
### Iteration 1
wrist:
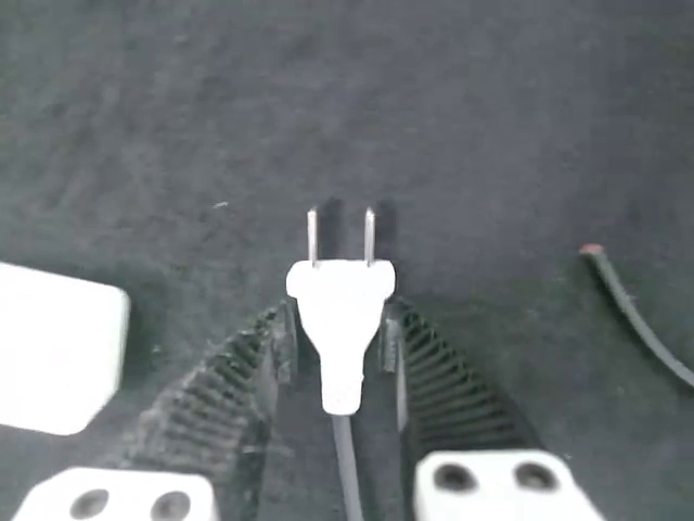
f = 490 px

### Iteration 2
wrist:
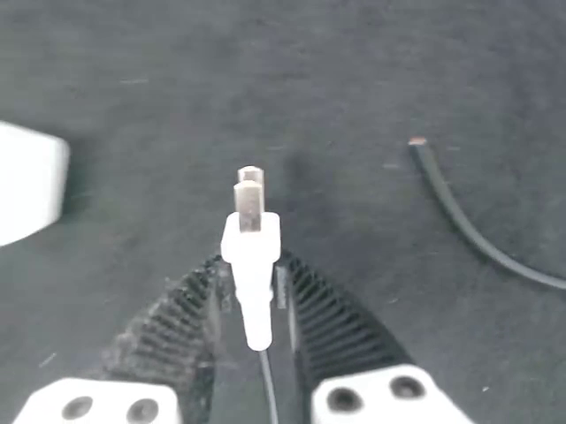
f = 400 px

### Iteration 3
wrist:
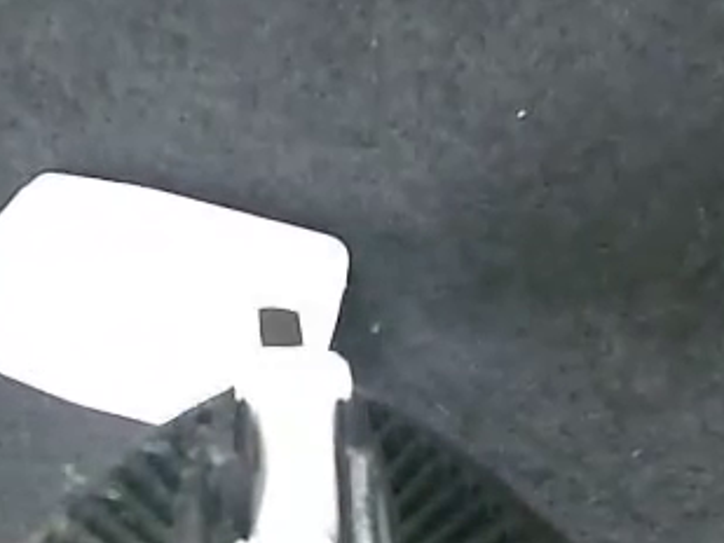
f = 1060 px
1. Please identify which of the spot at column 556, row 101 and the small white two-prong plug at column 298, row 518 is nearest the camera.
small white two-prong plug at column 298, row 518
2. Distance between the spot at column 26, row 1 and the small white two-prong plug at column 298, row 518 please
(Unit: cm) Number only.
7.9
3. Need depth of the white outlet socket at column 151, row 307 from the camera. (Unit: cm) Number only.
15.1
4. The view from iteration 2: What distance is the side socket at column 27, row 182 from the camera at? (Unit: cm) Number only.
11.9
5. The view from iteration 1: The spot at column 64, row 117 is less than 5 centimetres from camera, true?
no
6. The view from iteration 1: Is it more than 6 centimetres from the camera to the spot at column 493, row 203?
yes
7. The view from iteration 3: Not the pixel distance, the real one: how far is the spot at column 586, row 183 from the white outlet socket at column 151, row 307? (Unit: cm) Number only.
6.5
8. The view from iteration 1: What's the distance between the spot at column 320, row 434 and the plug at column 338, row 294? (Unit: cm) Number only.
4.2
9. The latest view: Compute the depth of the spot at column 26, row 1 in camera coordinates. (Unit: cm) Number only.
14.5
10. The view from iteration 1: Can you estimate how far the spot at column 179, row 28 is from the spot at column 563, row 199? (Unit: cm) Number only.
9.5
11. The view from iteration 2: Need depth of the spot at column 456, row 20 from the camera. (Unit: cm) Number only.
12.1
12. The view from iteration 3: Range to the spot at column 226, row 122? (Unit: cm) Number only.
15.2
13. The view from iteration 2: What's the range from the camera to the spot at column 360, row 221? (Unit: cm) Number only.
14.0
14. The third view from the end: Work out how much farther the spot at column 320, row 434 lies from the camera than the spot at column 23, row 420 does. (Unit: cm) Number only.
2.3
